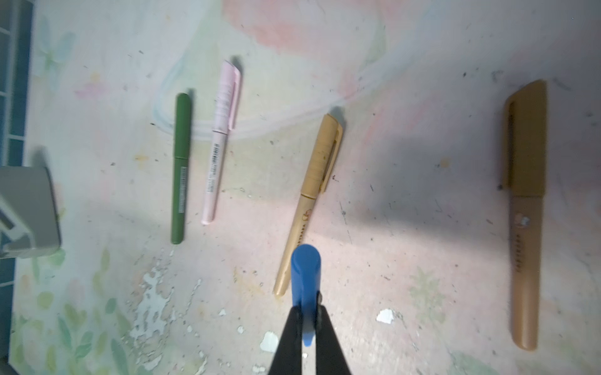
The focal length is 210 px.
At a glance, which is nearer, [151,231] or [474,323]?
[474,323]

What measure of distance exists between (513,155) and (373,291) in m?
0.116

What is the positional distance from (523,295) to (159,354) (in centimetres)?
32.6

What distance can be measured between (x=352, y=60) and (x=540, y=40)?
106 mm

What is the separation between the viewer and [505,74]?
4.98 inches

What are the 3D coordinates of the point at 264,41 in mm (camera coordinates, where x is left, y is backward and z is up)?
(36, -184, 126)

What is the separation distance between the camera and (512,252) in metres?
0.122

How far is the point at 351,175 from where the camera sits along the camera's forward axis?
0.520ft

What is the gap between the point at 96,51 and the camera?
0.887 ft

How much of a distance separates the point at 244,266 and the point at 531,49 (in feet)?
0.796

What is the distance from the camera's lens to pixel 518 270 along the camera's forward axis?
0.119 meters

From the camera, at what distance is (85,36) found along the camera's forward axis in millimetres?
279

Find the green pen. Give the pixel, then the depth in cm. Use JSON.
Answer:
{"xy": [180, 169], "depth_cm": 20.9}

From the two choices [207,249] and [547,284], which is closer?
[547,284]

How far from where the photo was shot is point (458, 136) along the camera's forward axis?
13.5cm

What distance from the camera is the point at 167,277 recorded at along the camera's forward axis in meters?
0.227

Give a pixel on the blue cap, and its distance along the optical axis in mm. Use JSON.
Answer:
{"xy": [305, 272], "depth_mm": 85}

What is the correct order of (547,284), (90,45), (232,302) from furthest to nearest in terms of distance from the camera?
(90,45) → (232,302) → (547,284)

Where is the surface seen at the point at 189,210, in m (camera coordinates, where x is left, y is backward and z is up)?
(0.119, -0.216, -0.014)
